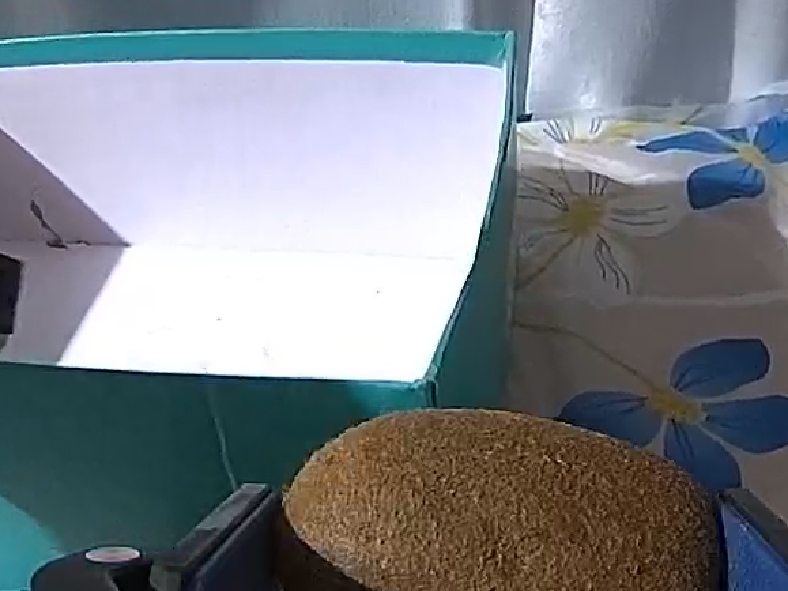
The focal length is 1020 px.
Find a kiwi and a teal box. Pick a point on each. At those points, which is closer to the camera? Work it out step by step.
Kiwi: at (459, 544), depth ≈ 12.4 cm
Teal box: at (255, 230), depth ≈ 45.1 cm
Comparison: 12.4 < 45.1
Closer to the camera: kiwi
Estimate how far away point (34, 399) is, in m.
0.235
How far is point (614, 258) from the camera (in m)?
0.446
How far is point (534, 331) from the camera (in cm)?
40.7
